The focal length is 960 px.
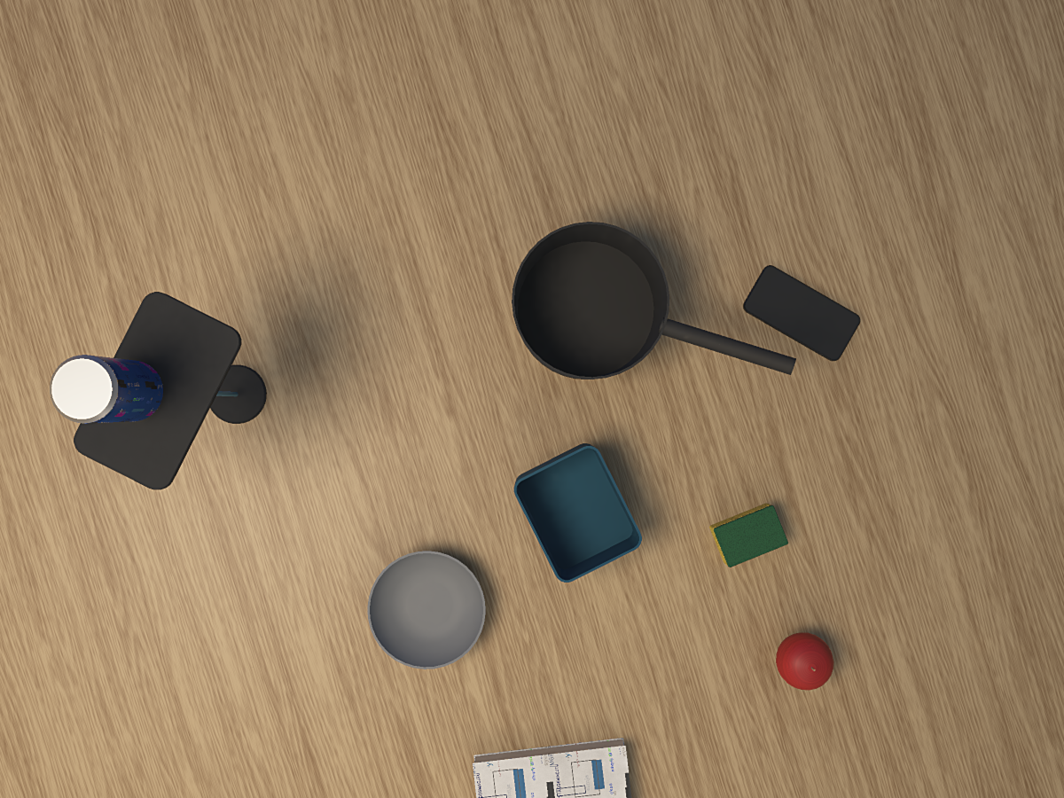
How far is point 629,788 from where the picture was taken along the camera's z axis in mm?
1297

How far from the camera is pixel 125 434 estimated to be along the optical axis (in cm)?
104.4

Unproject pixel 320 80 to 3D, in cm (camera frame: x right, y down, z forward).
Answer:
(-29.3, -44.2, 133.6)

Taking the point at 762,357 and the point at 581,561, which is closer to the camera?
the point at 762,357

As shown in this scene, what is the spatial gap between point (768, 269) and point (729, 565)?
1.339ft

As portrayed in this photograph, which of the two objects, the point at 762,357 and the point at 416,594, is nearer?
the point at 762,357

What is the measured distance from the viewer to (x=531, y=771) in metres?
1.297

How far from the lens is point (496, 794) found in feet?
4.255

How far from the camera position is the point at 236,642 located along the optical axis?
1.330m

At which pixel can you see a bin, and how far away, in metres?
[576,512], 1.328 metres

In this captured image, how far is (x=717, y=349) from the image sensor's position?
1.209 m

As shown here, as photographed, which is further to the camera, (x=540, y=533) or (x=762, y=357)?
(x=540, y=533)

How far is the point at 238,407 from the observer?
132.4 cm

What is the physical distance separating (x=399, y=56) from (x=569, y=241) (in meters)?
0.352

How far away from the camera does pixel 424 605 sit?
1326mm

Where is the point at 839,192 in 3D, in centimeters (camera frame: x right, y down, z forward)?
(42.6, -28.6, 133.5)

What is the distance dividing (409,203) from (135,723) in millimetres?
811

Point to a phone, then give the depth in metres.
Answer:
(801, 313), 1.325 metres

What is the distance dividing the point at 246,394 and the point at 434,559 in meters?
0.344
